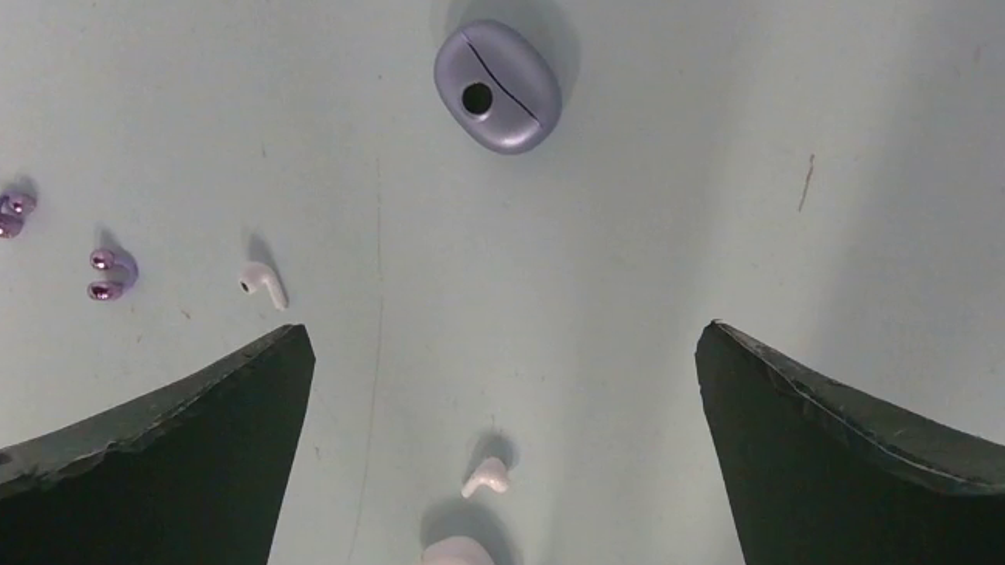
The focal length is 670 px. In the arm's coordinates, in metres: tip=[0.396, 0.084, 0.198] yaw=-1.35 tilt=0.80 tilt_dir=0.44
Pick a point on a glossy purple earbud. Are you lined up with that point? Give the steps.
Glossy purple earbud: pixel (5, 219)
Spot straight below the gripper: (587, 254)
Offset right in the picture ≈ -0.341 m
Offset up in the picture ≈ 0.014 m
Picture right, in the arm's axes = (cos(yaw), sin(yaw)) = (cos(-1.35), sin(-1.35)) = (0.219, -0.976)
Picture up, in the arm's axes = (-sin(yaw), cos(yaw)) = (0.976, 0.219)
Move = offset right · picture right + offset up · picture up = -0.341 · (0.219, -0.976) + 0.014 · (0.976, 0.219) = (-0.061, 0.336) m
Goal = tip + move = (0.396, 0.084) + (-0.061, 0.336) = (0.335, 0.420) m
Distance to move = √((-0.061)² + 0.336²) = 0.341 m
Lined up (within 0.02 m)? 0.341 ≥ 0.02, so no
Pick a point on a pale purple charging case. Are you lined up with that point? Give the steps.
Pale purple charging case: pixel (497, 85)
Spot straight below the gripper: (587, 254)
Offset right in the picture ≈ -0.037 m
Offset up in the picture ≈ 0.077 m
Picture right, in the arm's axes = (cos(yaw), sin(yaw)) = (cos(-1.35), sin(-1.35)) = (0.219, -0.976)
Picture up, in the arm's axes = (-sin(yaw), cos(yaw)) = (0.976, 0.219)
Move = offset right · picture right + offset up · picture up = -0.037 · (0.219, -0.976) + 0.077 · (0.976, 0.219) = (0.067, 0.053) m
Goal = tip + move = (0.396, 0.084) + (0.067, 0.053) = (0.463, 0.137) m
Distance to move = √(0.067² + 0.053²) = 0.085 m
Lined up (within 0.02 m)? 0.085 ≥ 0.02, so no
